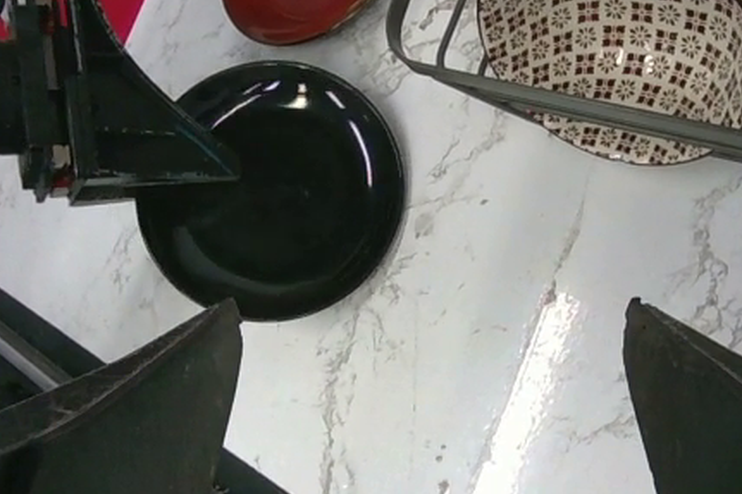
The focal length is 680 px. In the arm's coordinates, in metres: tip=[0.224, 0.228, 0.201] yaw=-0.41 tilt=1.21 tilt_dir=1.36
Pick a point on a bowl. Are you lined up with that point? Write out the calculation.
Bowl: at (624, 0)
Going straight down, the gripper lands at: (621, 376)
Gap right in the image ≈ 0.028 m
Gap up in the image ≈ 0.152 m
Image right, in the arm's axes = (cos(yaw), sin(yaw)) = (cos(-0.41), sin(-0.41)) = (0.917, -0.399)
Image up, in the arm's axes = (-sin(yaw), cos(yaw)) = (0.399, 0.917)
Move = gap right × image right + gap up × image up = 0.028 × (0.917, -0.399) + 0.152 × (0.399, 0.917) = (0.086, 0.128) m
Target = tip + move = (0.224, 0.228) + (0.086, 0.128) = (0.310, 0.356) m
Length of the move = √(0.086² + 0.128²) = 0.154 m
Lined up (within 0.02 m)? 0.154 ≥ 0.02, so no
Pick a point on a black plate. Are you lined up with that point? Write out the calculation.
Black plate: at (283, 241)
Going straight down, the gripper lands at: (621, 376)
Gap right in the image ≈ -0.193 m
Gap up in the image ≈ 0.086 m
Image right, in the arm's axes = (cos(yaw), sin(yaw)) = (cos(-0.41), sin(-0.41)) = (0.917, -0.399)
Image up, in the arm's axes = (-sin(yaw), cos(yaw)) = (0.399, 0.917)
Move = gap right × image right + gap up × image up = -0.193 × (0.917, -0.399) + 0.086 × (0.399, 0.917) = (-0.143, 0.156) m
Target = tip + move = (0.224, 0.228) + (-0.143, 0.156) = (0.081, 0.384) m
Length of the move = √((-0.143)² + 0.156²) = 0.212 m
Lined up (within 0.02 m)? 0.212 ≥ 0.02, so no
